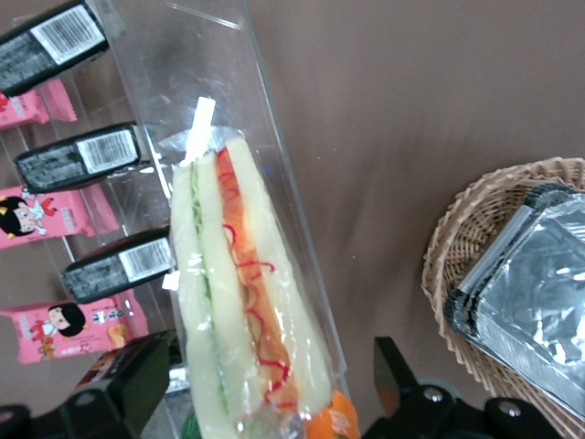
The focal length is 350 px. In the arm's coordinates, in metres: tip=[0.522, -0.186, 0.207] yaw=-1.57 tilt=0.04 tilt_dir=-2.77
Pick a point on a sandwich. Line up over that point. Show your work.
Sandwich: at (239, 303)
Going straight down, the gripper lands at: (274, 341)
Gap right in the image: about -0.014 m
Gap up in the image: about 0.021 m
Image right, in the arm's axes = (cos(yaw), sin(yaw)) = (cos(-1.57), sin(-1.57)) = (0.001, -1.000)
Image up, in the arm's axes = (-sin(yaw), cos(yaw)) = (1.000, 0.001)
Move = gap right * image right + gap up * image up = -0.014 * (0.001, -1.000) + 0.021 * (1.000, 0.001) = (0.021, 0.014) m
Goal = tip + move = (0.522, -0.186) + (0.021, 0.014) = (0.543, -0.172) m
Length of the move = sqrt(0.021^2 + 0.014^2) = 0.025 m
Lined up before the move (within 0.02 m)? 0.025 >= 0.02, so no
